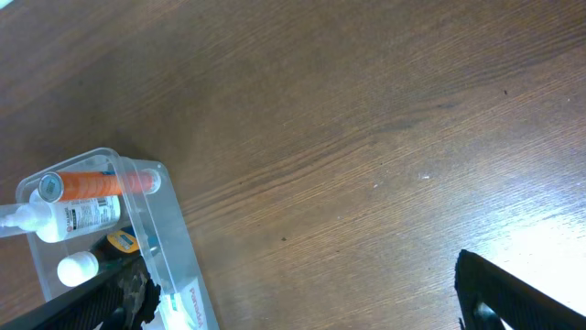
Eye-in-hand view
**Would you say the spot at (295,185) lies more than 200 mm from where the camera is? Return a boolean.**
True

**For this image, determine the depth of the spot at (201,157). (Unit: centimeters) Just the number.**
38.7

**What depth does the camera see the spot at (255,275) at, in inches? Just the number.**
14.8

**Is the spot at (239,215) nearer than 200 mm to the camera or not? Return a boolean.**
False

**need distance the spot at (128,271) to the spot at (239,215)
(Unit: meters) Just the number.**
0.300

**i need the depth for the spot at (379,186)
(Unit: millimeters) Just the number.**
347

